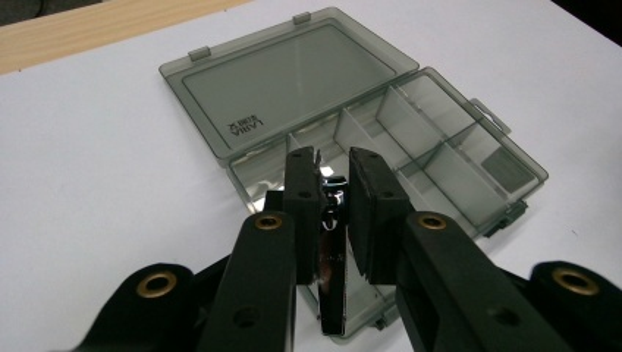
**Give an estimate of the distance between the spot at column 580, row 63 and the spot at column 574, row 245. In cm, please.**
24.1cm.

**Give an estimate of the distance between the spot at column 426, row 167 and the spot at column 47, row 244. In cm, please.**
28.2cm.

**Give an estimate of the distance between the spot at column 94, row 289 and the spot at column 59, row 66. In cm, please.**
20.8cm.

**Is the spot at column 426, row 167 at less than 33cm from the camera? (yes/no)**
Yes.

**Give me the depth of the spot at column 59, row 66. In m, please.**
0.282m.

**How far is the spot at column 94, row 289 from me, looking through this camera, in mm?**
200mm.

